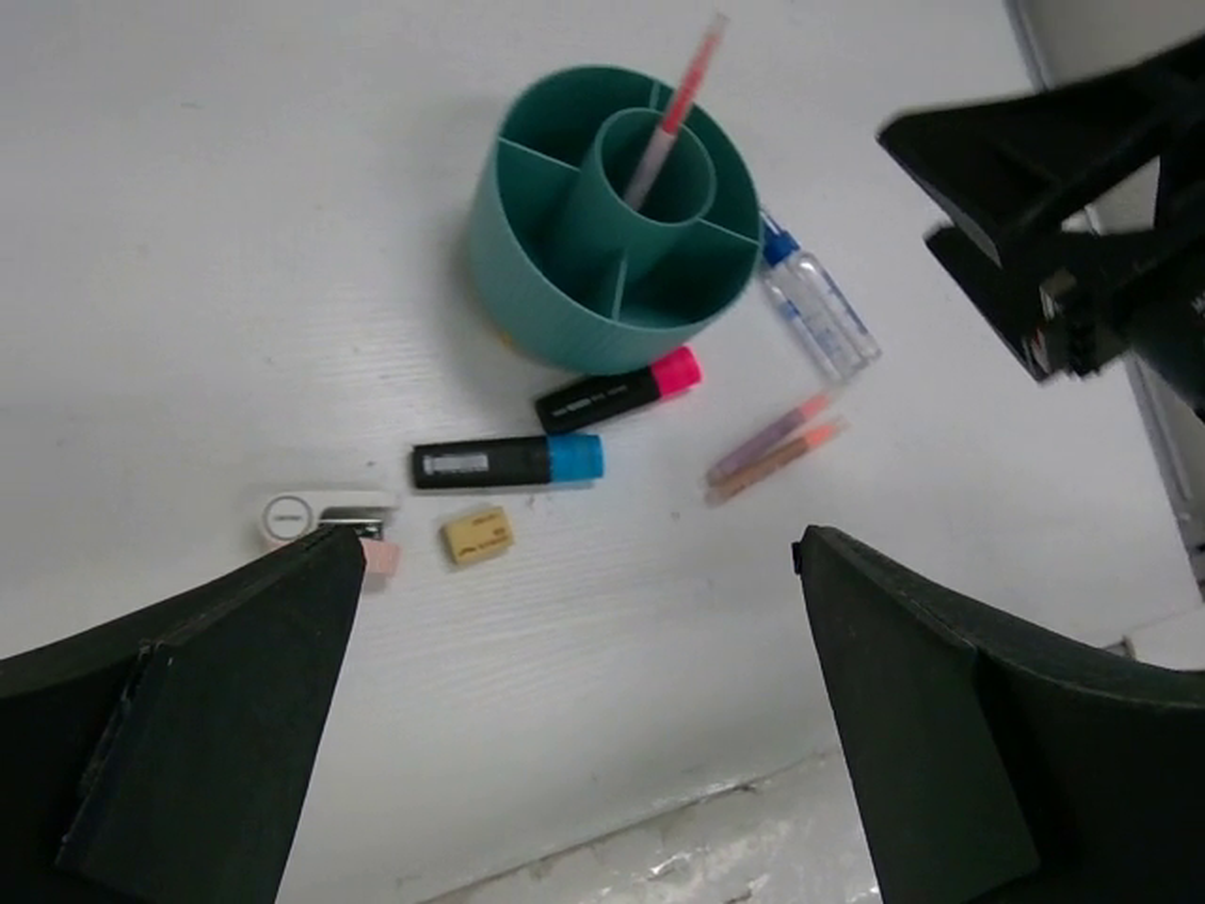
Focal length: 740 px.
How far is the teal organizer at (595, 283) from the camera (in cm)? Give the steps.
Physical span ≈ 14.5 cm
Edges: (484, 173), (748, 279)
Span in pixels = sqrt((748 - 484)^2 + (279 - 173)^2) = 284 px
Distance from the camera = focal length * physical span / span in pixels = 740 * 14.5 / 284 = 37.8 cm
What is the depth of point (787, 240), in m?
0.491
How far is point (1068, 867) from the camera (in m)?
0.068
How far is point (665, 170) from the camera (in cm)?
37.6
